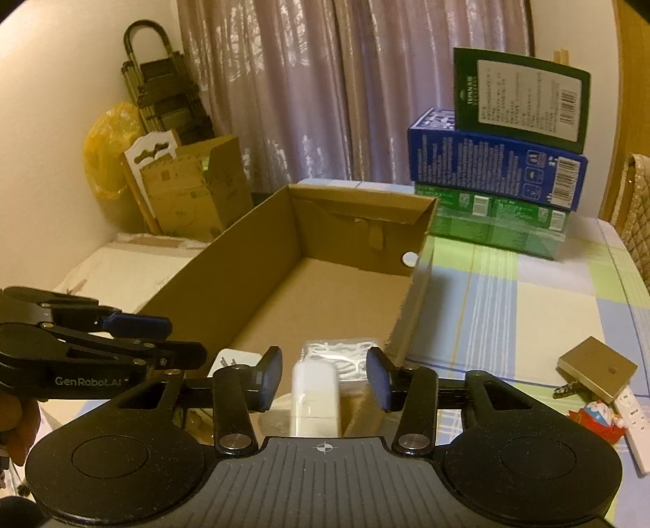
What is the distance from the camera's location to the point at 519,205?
0.385 m

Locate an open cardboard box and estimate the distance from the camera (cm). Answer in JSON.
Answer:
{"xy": [260, 252], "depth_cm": 39.6}

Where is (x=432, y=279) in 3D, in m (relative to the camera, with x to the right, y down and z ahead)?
(0.155, -0.002, 0.419)

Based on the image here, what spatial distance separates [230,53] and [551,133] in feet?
5.579

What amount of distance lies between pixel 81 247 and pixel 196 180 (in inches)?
32.45

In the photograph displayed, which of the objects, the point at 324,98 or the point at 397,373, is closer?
the point at 397,373

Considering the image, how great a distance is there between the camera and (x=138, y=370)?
118 mm

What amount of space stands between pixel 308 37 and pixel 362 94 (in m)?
0.421

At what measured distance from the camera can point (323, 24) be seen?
1063 mm

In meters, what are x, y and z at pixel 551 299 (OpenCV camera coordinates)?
(0.326, 0.027, 0.347)

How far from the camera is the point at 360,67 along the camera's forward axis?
1117 mm

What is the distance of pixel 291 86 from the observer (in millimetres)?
1342

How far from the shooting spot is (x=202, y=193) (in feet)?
3.524

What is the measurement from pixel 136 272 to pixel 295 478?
50.32 inches

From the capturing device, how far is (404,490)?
43mm

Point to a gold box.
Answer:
(595,372)

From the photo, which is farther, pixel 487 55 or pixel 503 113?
pixel 503 113

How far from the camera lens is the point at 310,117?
1.442 meters

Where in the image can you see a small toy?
(597, 414)

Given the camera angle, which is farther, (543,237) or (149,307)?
(543,237)

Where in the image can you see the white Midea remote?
(315, 396)
